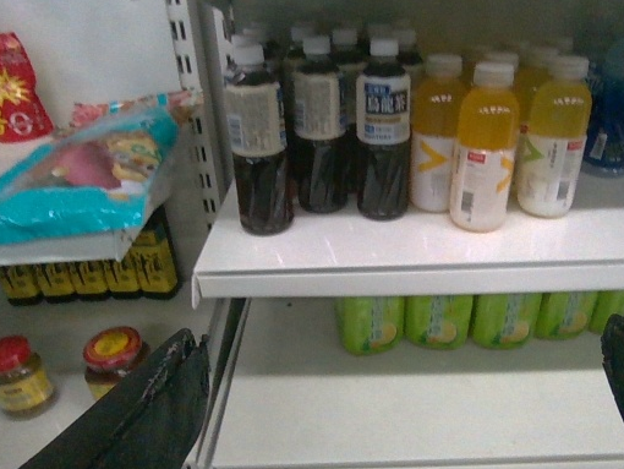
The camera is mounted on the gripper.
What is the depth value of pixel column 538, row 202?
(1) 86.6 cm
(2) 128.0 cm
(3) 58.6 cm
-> 3
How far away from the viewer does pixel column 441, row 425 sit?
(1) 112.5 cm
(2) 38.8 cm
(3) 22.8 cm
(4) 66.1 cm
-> 4
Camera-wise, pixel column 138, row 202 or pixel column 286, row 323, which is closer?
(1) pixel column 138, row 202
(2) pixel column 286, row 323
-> 1
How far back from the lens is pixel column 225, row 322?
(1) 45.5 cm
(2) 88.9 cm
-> 2
